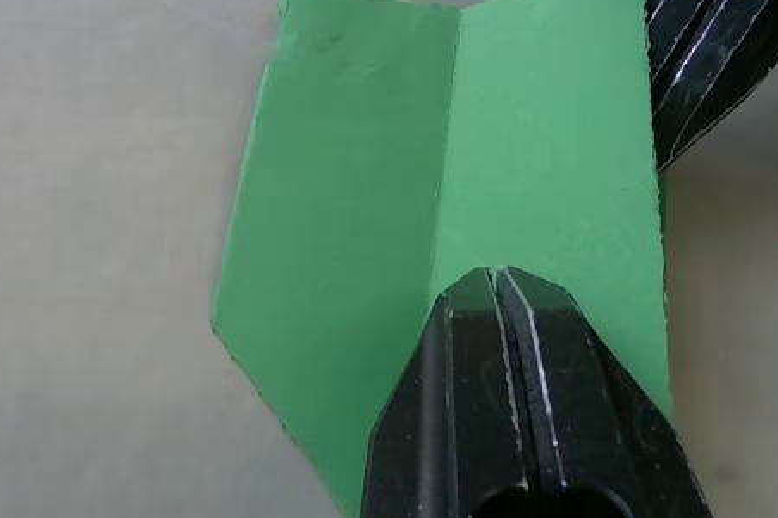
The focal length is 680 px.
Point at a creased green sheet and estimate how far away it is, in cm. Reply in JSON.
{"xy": [432, 143], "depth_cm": 12.2}
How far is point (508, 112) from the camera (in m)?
0.119
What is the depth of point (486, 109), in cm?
12.2
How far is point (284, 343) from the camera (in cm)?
10.2
